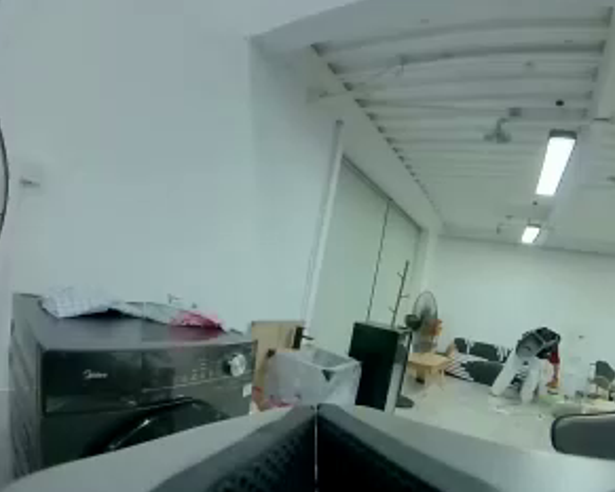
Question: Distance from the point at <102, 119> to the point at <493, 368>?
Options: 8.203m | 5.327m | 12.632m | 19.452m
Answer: 5.327m

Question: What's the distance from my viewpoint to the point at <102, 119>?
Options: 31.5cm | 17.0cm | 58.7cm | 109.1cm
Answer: 109.1cm

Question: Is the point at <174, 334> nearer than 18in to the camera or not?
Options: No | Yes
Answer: No

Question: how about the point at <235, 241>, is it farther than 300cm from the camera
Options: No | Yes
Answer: No

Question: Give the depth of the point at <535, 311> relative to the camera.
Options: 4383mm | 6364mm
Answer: 4383mm

